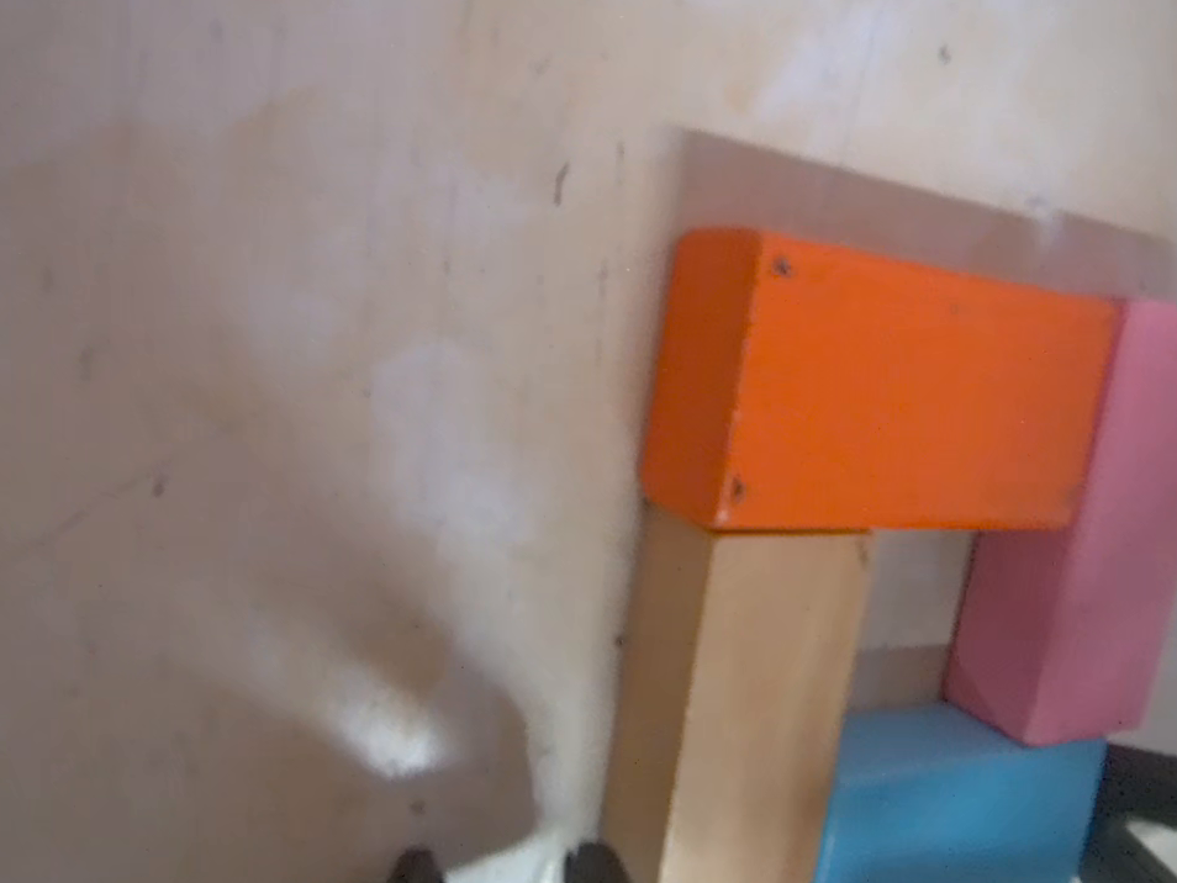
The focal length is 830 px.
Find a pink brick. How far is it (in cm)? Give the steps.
Position in the image: (1072, 595)
Endpoints: (1028, 744), (1149, 303)
Apparent size = √((1149 - 1028)² + (744 - 303)²) = 457 px
Physical size ≈ 5.9 cm
Distance = focal length × physical size / apparent size = 830 × 5.9 / 457 = 10.7 cm
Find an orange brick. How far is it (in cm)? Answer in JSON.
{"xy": [875, 394], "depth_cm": 9.2}
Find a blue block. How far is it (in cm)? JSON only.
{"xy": [958, 820], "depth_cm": 11.6}
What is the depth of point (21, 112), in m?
0.07
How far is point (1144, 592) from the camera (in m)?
0.12
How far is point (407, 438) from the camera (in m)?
0.09
